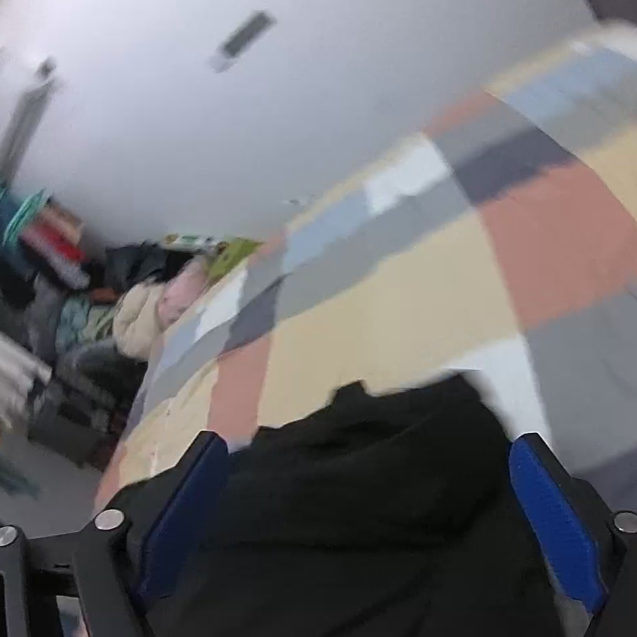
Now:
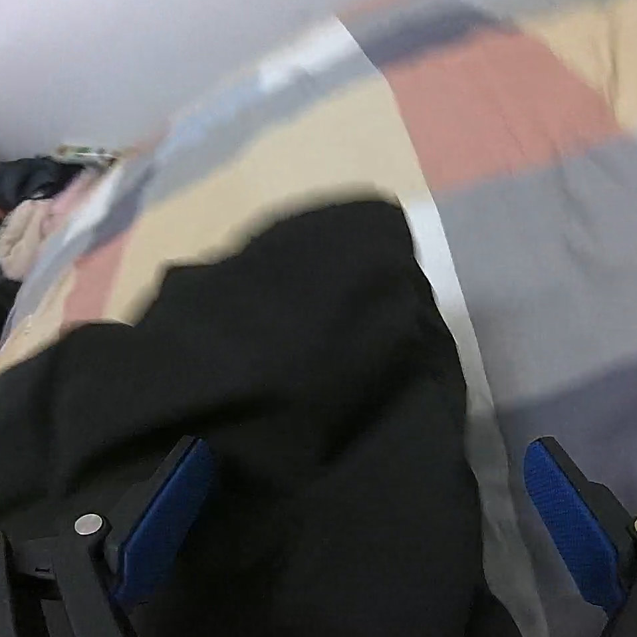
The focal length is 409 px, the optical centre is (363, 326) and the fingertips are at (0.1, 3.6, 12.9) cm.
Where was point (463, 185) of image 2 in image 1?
[541, 320]
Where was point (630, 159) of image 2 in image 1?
out of view
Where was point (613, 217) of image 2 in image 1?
out of view
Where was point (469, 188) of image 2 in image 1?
[544, 323]
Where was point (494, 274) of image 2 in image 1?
[562, 393]
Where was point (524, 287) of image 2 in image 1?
[581, 400]
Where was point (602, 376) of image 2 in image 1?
[621, 456]
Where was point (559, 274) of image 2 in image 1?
[603, 389]
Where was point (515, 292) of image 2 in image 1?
[575, 405]
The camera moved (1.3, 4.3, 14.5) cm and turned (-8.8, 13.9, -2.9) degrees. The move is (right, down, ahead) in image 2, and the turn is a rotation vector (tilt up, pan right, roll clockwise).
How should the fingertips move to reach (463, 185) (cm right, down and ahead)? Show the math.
Match in image 1: (541, 320)
Lens distortion: too large to triangulate
Depth ~ 28.9 cm
Right of the camera ~ 7.5 cm
Down from the camera ~ -10.7 cm
Offset = (right, down, depth) - fingertips = (7.5, -10.7, 28.9) - (0.1, 3.6, 12.9) = (7.4, -14.3, 16.0) cm
Would the fingertips close on that exact spot? no
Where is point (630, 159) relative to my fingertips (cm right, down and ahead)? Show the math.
Match in image 1: out of view, so can't triangulate
Depth ~ 23.1 cm
Right of the camera ~ 19.2 cm
Down from the camera ~ -12.1 cm
Offset = (right, down, depth) - fingertips = (19.2, -12.1, 23.1) - (0.1, 3.6, 12.9) = (19.1, -15.7, 10.2) cm
Would the fingertips close on that exact spot? no
